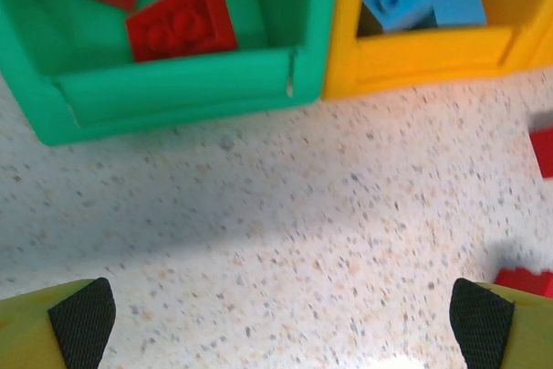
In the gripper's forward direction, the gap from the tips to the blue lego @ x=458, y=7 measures 6 inches.
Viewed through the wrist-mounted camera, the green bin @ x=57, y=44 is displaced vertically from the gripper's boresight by 2 inches up.
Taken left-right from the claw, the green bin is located 4 inches left.
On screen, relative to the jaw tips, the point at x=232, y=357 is lower.
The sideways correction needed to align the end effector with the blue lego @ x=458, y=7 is 4 inches right.
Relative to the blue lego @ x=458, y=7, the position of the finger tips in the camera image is lower.
